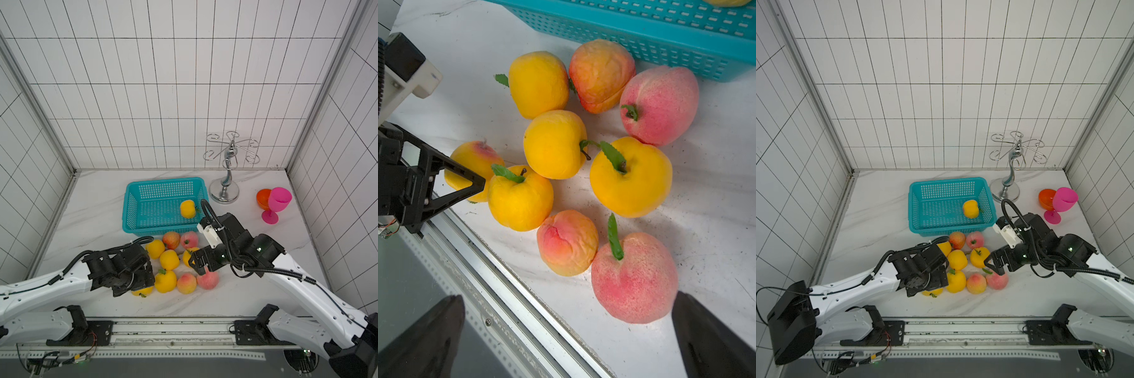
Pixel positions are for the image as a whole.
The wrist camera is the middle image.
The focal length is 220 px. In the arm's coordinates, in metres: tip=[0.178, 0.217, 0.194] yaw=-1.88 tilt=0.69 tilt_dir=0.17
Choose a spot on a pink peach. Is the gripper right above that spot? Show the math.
Pink peach: pixel (634, 278)
Where the gripper would land: (613, 258)
Offset right in the picture ~ 0.019 m
Offset up in the picture ~ -0.012 m
Picture right, in the arm's axes = (cos(yaw), sin(yaw)) = (cos(-1.88), sin(-1.88)) = (-0.304, -0.953)
Picture up, in the arm's axes = (-sin(yaw), cos(yaw)) = (0.953, -0.304)
Move = offset right * picture right + offset up * picture up = 0.019 * (-0.304, -0.953) + (-0.012) * (0.953, -0.304) = (-0.017, -0.014) m
New position = tip + move = (0.178, 0.217) + (-0.017, -0.014) = (0.161, 0.203) m
Length of the move = sqrt((-0.017)**2 + (-0.014)**2) = 0.022 m
Lined up (within 0.02 m)? 0.022 >= 0.02, so no
